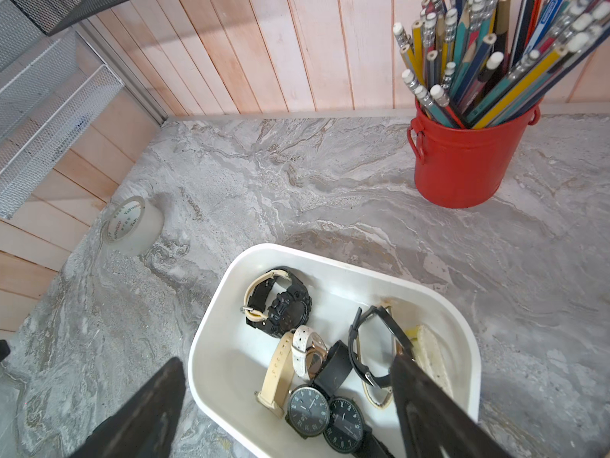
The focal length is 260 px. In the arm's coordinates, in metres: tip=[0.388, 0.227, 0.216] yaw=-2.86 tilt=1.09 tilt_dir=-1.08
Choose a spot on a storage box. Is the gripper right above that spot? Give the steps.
Storage box: at (217, 368)
Going straight down, the gripper lands at: (365, 394)
Offset right in the picture: about -0.160 m
Offset up in the picture: about 0.026 m
Picture right, in the arm's axes = (cos(yaw), sin(yaw)) = (cos(-2.86), sin(-2.86)) = (-0.961, -0.278)
Picture up, in the arm's axes = (-sin(yaw), cos(yaw)) = (0.278, -0.961)
Move = offset right * picture right + offset up * picture up = -0.160 * (-0.961, -0.278) + 0.026 * (0.278, -0.961) = (0.161, 0.019) m
Goal = tip + move = (0.388, 0.227) + (0.161, 0.019) = (0.549, 0.246) m
Length of the move = sqrt(0.161^2 + 0.019^2) = 0.162 m
Lined up (within 0.02 m)? 0.162 >= 0.02, so no
